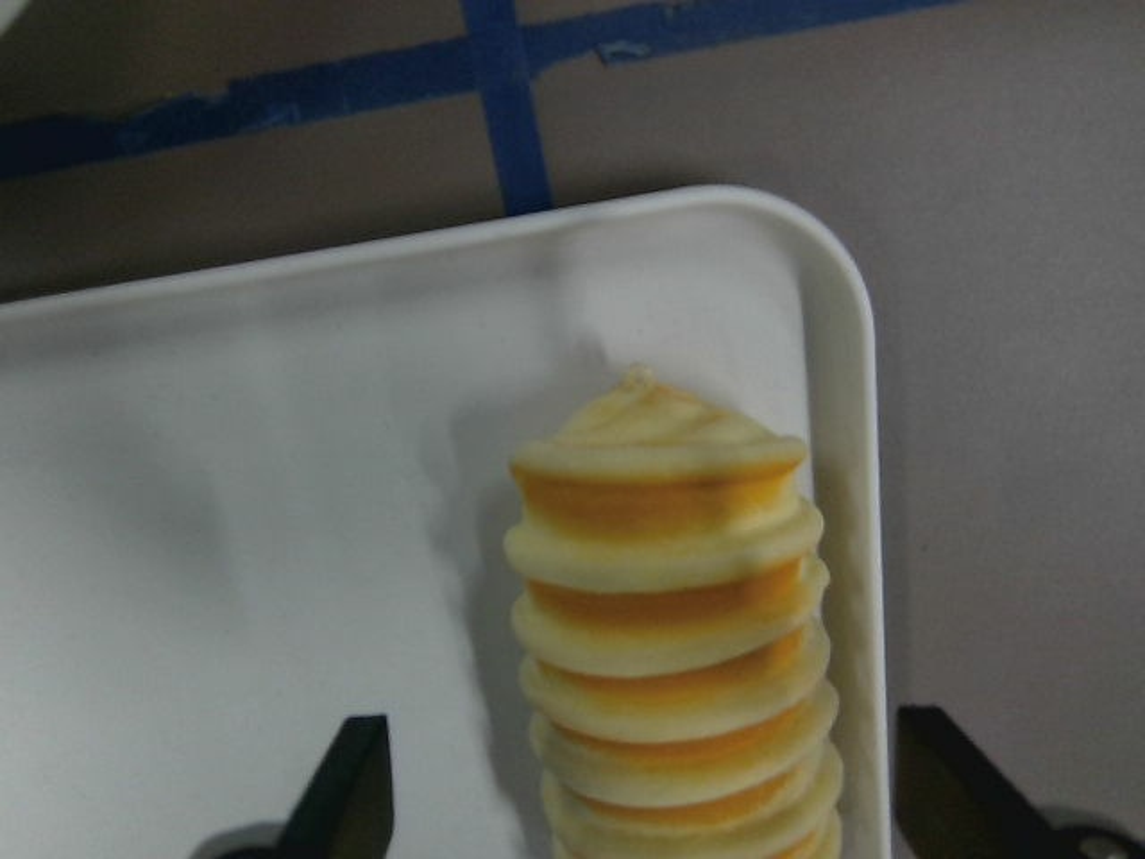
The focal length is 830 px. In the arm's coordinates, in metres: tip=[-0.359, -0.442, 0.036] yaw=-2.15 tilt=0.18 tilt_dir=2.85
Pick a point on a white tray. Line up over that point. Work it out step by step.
White tray: at (260, 501)
Going straight down, the gripper lands at: (637, 729)
Error right in the image ≈ -0.079 m
Error up in the image ≈ 0.035 m
Image right, in the arm's axes = (cos(yaw), sin(yaw)) = (cos(-2.15), sin(-2.15)) = (-0.547, -0.837)
Image up, in the arm's axes = (-sin(yaw), cos(yaw)) = (0.837, -0.547)
Move = error right · image right + error up · image up = -0.079 · (-0.547, -0.837) + 0.035 · (0.837, -0.547) = (0.073, 0.047) m
Goal = tip + move = (-0.359, -0.442) + (0.073, 0.047) = (-0.286, -0.395) m
Length of the move = √(0.073² + 0.047²) = 0.087 m
Lined up to begin with (within 0.02 m)? 0.087 ≥ 0.02, so no
